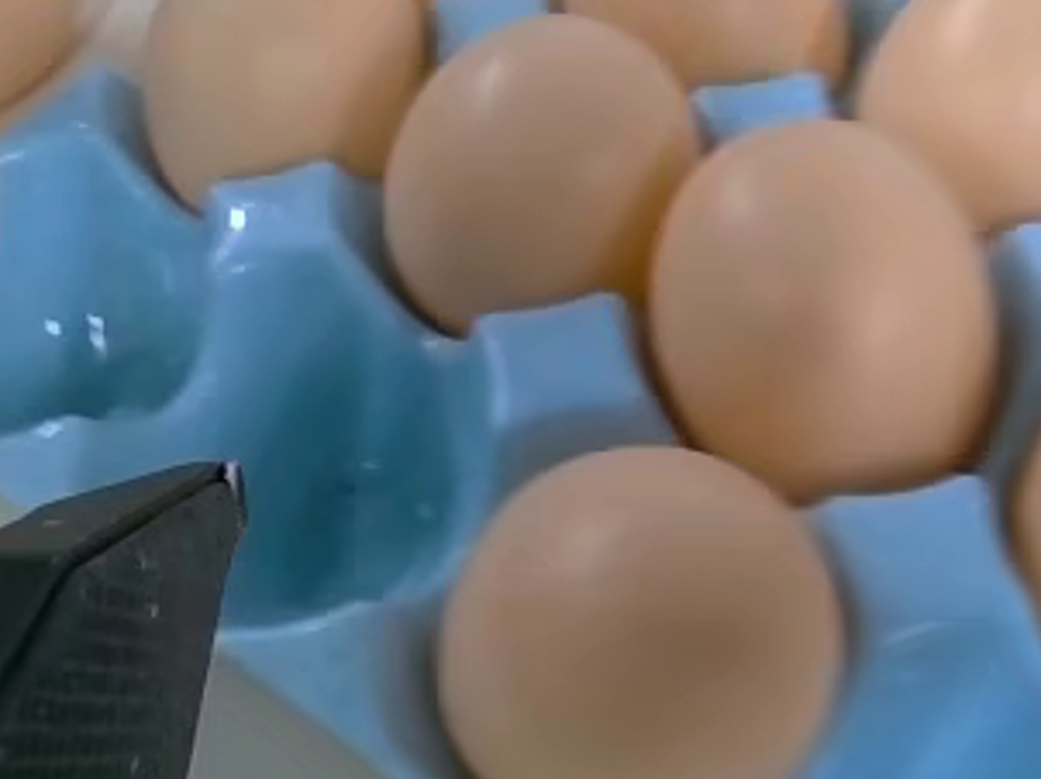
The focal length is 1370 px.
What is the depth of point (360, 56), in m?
0.178
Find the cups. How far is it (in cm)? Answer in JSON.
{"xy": [349, 480], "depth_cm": 17.3}
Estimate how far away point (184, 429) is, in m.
0.163
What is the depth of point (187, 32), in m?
0.177
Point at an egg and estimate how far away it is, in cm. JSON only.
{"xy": [635, 642], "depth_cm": 12.3}
